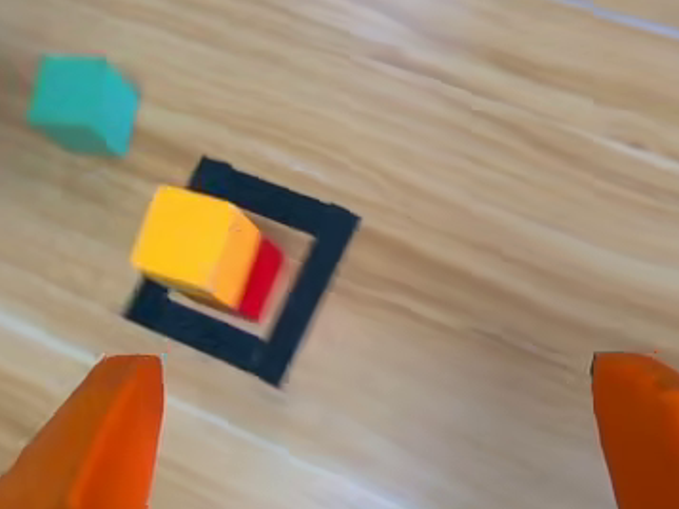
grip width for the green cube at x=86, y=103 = 5.5cm
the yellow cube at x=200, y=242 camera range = 33.2cm
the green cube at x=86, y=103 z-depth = 40.2cm
